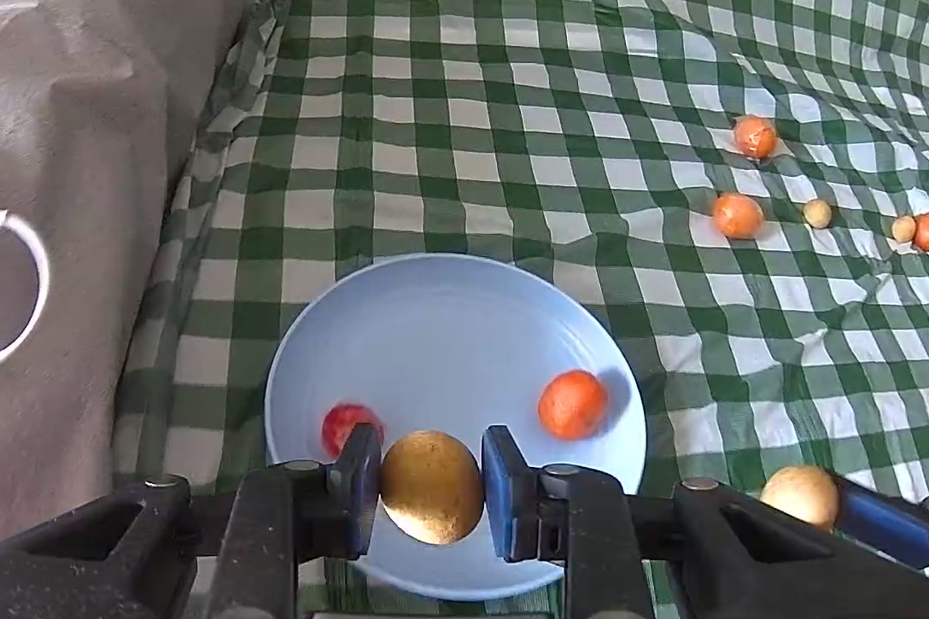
> Were the brown-yellow round fruit located at (432, 487) and the orange fruit located at (573, 404) swapped, would the camera then see the orange fruit located at (573, 404) to the left or right of the brown-yellow round fruit located at (432, 487)?
left
> A curtain drawn sideways across the camera's view hides the brown-yellow round fruit located at (432, 487) sooner than the orange fruit located at (573, 404). Was it drawn from the left or right?
left
> If the arm drove the camera straight at either of the orange fruit located at (573, 404) or the brown-yellow round fruit located at (432, 487) at the same speed, which would leave more time to stop before impact?
the orange fruit
